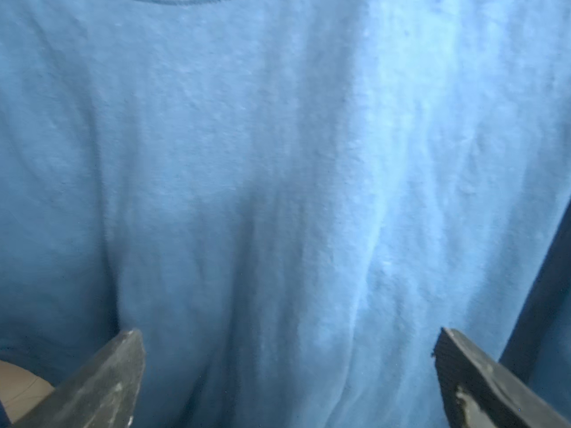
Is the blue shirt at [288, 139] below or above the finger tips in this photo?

above

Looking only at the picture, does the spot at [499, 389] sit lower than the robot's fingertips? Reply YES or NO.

YES

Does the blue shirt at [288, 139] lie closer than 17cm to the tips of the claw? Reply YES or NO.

YES

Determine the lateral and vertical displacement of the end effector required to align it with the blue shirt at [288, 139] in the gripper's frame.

0.1cm to the left; 4.1cm up

